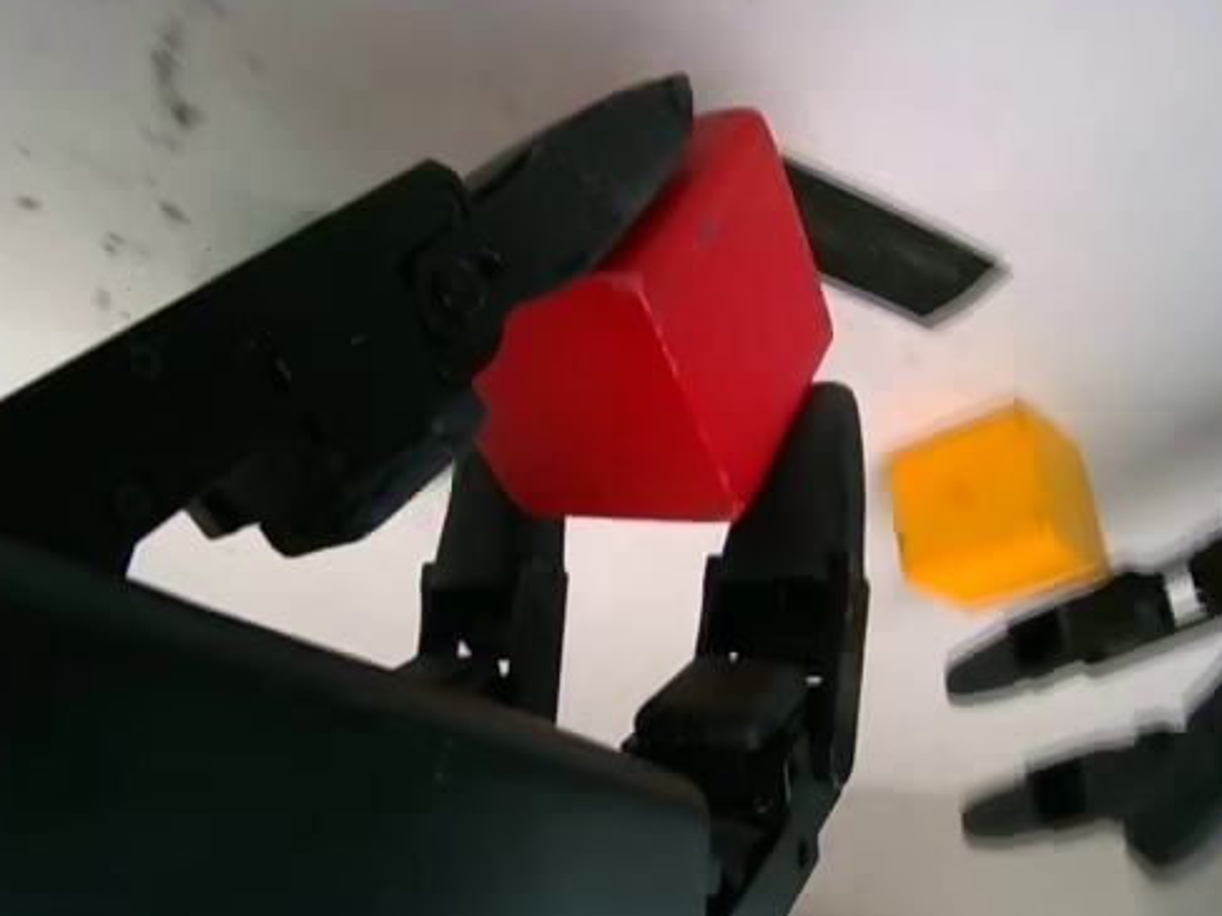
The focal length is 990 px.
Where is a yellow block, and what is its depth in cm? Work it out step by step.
Position in the image: (994, 493)
Edges: (898, 529), (1088, 482)
Span in the image = √((1088 - 898)² + (529 - 482)²) = 196 px
Physical span ≈ 6.0 cm
Distance = focal length · physical span / span in the image = 990 · 6.0 / 196 = 30.3 cm
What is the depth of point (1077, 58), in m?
0.18
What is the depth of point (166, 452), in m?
0.07
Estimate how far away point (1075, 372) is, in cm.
28.6
